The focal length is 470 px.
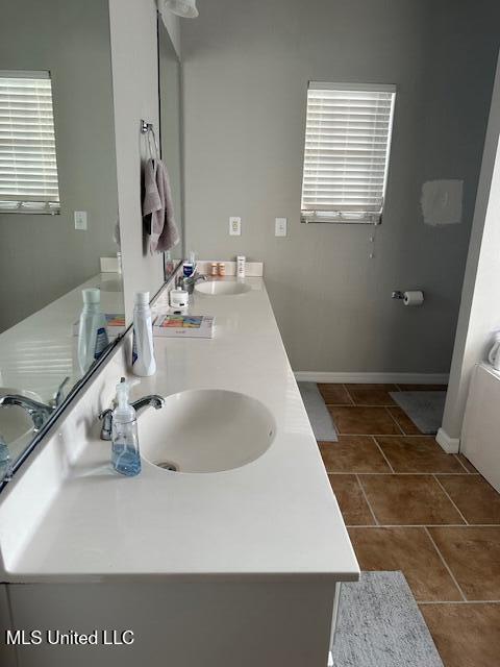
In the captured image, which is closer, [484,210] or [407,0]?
[484,210]

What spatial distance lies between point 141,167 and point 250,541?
1.49m

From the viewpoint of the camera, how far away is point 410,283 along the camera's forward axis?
11.2ft

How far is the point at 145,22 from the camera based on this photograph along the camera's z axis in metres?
1.85

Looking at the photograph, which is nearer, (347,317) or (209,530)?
(209,530)

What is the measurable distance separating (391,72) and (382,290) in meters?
1.43

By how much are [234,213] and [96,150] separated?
2.08m

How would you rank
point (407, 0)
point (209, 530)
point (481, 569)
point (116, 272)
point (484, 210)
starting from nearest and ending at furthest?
point (209, 530)
point (116, 272)
point (481, 569)
point (484, 210)
point (407, 0)

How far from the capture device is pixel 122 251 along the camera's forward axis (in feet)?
4.92

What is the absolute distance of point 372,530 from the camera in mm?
2027

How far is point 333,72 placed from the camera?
3.03 metres

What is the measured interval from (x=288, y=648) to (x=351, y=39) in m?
3.30

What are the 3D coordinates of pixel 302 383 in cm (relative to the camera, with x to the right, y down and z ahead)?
(40, 38, 356)

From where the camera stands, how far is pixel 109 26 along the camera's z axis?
52.3 inches

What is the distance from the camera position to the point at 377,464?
254cm

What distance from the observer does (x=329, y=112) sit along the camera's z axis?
122 inches

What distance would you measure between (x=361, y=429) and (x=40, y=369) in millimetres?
2322

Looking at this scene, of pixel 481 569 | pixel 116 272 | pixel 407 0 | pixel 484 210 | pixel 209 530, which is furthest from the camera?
pixel 407 0

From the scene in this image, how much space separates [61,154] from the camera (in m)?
1.01

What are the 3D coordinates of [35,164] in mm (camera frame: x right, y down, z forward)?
(-403, -318, 884)

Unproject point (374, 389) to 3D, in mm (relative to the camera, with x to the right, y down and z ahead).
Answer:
(933, 418, 3521)

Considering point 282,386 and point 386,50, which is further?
point 386,50

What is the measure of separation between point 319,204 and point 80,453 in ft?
8.68
